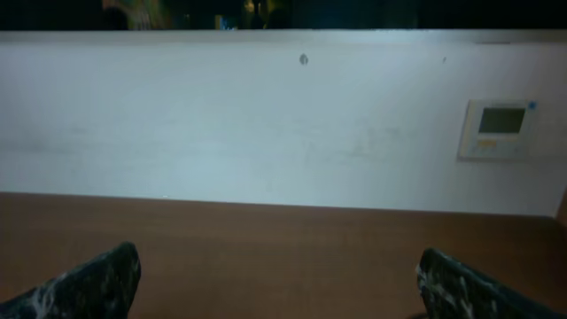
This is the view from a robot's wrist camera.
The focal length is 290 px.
Measured from the camera, the point at x=129, y=203 is 0.70 meters away.
Between the point at x=287, y=295 and the point at x=535, y=168, the one that lies farther from the camera is the point at x=535, y=168.
The point at x=252, y=176 is at a depth of 0.68 meters.
Looking through the camera, the white wall located at x=265, y=124 is about 0.64 meters away.
distance from the point at x=260, y=150 to the white wall located at x=265, y=124 is roughly 0.06 meters
Between the point at x=184, y=286 and the wall thermostat located at x=500, y=128, the one more in the foreground is the point at x=184, y=286.
Measured from the camera, the farther of the point at x=260, y=150 and the point at x=28, y=286 is the point at x=260, y=150.
The real-world distance between the point at x=252, y=176 and the wall thermostat located at x=500, y=128 is approximately 0.55 meters.
